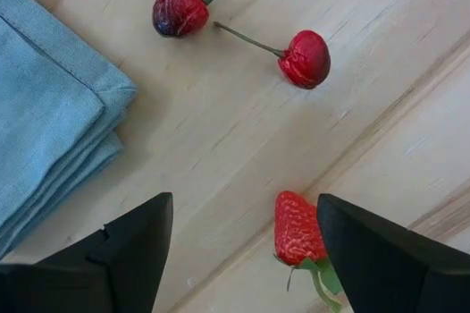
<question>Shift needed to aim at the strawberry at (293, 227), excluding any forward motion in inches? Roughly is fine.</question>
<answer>1 inch to the right, 1 inch down</answer>
